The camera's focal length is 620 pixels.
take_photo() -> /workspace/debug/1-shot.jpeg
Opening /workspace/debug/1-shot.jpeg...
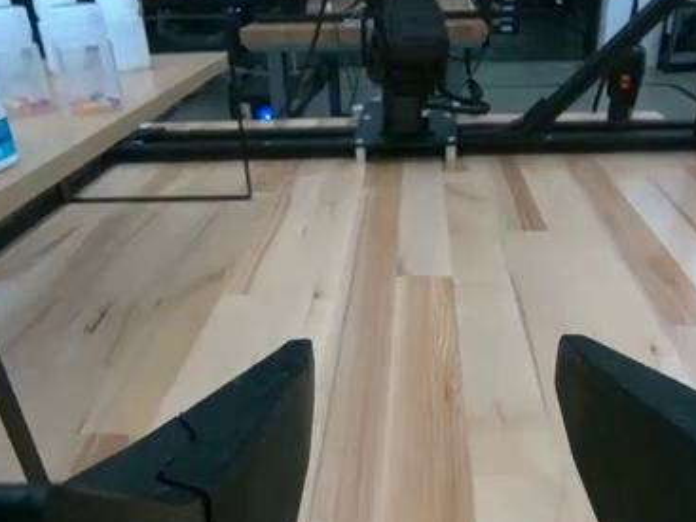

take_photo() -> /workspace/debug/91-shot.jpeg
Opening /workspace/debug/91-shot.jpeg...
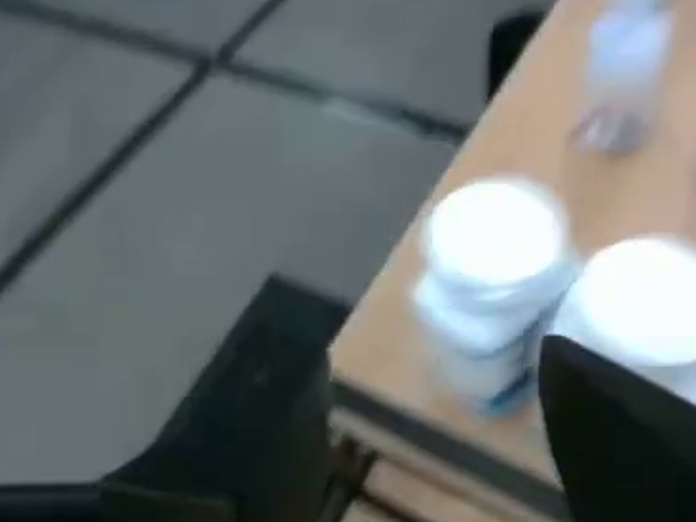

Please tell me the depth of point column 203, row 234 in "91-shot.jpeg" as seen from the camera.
From where the picture was taken, point column 203, row 234 in "91-shot.jpeg" is about 158.3 cm away.
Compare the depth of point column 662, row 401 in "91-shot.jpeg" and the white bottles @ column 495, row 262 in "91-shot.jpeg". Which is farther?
Between the white bottles @ column 495, row 262 in "91-shot.jpeg" and point column 662, row 401 in "91-shot.jpeg", the one that lies farther from the camera is the white bottles @ column 495, row 262 in "91-shot.jpeg".
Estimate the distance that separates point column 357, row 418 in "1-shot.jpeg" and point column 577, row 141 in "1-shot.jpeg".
Taking depth into account, point column 357, row 418 in "1-shot.jpeg" and point column 577, row 141 in "1-shot.jpeg" are 52.5 cm apart.
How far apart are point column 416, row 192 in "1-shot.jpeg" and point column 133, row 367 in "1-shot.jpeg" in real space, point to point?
A straight line from point column 416, row 192 in "1-shot.jpeg" to point column 133, row 367 in "1-shot.jpeg" would be 35.1 cm long.
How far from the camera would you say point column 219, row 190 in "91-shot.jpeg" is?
Along the camera's viewing axis, point column 219, row 190 in "91-shot.jpeg" is 166.3 cm out.
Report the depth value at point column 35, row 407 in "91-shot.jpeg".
Seen from the camera, point column 35, row 407 in "91-shot.jpeg" lies at a depth of 139.3 cm.
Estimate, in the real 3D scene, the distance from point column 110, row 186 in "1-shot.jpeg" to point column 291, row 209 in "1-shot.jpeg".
The distance of point column 110, row 186 in "1-shot.jpeg" from point column 291, row 209 in "1-shot.jpeg" is about 23.2 cm.
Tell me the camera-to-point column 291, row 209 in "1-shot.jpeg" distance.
Relative to the camera, point column 291, row 209 in "1-shot.jpeg" sits at a depth of 62.1 cm.
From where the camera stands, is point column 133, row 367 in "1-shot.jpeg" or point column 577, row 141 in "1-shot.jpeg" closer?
Weighing point column 133, row 367 in "1-shot.jpeg" against point column 577, row 141 in "1-shot.jpeg" for camera distance, the nearer is point column 133, row 367 in "1-shot.jpeg".
